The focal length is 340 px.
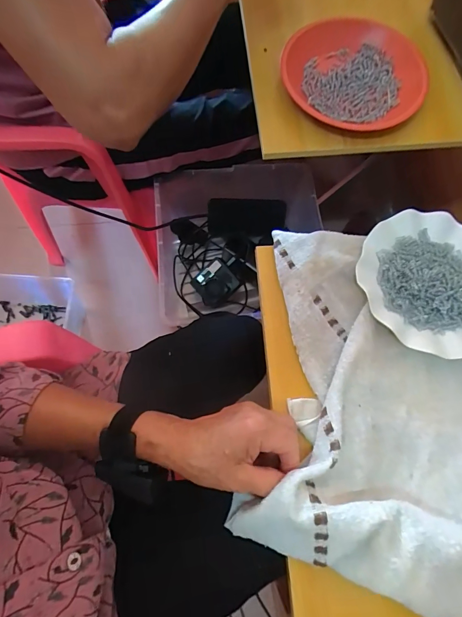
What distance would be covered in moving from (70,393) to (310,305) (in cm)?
27.8

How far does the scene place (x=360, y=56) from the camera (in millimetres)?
487

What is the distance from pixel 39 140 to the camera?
473mm

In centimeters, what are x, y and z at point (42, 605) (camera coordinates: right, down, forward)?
(-14.0, 22.1, 26.2)

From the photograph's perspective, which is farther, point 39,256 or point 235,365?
point 39,256

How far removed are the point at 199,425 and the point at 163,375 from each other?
20.1cm

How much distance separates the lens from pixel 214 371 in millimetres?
511

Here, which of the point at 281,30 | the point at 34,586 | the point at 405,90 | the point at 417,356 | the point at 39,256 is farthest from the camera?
the point at 39,256

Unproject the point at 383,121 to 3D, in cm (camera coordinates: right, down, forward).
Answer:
(19.9, -24.3, 44.0)

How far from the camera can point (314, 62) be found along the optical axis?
0.487 meters

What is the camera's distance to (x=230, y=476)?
298 mm

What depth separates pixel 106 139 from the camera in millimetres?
358

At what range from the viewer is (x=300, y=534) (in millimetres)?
308

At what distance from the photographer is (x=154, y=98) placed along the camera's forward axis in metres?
0.334

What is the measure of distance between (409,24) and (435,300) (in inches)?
18.35

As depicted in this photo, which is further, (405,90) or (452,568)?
(405,90)

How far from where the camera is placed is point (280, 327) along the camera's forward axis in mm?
405

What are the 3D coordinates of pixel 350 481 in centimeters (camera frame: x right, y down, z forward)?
(11.7, 16.8, 33.8)

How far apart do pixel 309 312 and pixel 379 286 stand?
0.091m

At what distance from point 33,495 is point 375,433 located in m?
0.335

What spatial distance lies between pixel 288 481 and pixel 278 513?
0.027 m

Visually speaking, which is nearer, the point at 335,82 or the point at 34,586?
the point at 34,586

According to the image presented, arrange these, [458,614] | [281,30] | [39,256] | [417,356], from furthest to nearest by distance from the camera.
[39,256]
[281,30]
[417,356]
[458,614]
